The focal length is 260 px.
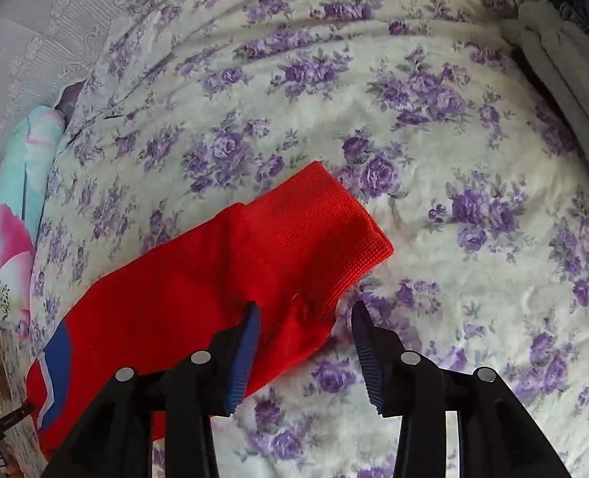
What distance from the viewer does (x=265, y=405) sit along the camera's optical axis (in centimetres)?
12.8

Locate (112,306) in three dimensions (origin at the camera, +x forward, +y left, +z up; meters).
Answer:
(0.150, 0.129, -0.047)

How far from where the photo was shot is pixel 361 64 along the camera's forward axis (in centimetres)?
16.2

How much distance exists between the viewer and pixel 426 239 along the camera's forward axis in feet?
0.406

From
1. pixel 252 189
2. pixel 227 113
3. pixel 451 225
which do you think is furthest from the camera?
pixel 227 113

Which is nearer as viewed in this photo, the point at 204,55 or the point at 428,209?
the point at 428,209

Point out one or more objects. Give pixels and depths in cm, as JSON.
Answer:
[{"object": "bedspread", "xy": [477, 249], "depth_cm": 11.3}, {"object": "ribbed red leg cuff", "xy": [318, 228], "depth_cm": 12.6}]

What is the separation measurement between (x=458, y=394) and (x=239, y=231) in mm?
123

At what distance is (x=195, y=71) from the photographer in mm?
211

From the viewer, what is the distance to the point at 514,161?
115 millimetres

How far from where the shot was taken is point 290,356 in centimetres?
12.2

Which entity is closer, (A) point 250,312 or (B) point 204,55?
(A) point 250,312

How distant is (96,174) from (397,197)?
0.350 meters

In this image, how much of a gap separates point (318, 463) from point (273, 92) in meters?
0.253

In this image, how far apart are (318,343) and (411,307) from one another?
0.050 m

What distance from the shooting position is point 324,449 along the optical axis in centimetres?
11.0

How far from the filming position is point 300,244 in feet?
0.422

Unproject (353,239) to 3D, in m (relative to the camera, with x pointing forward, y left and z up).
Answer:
(0.115, -0.026, 0.000)
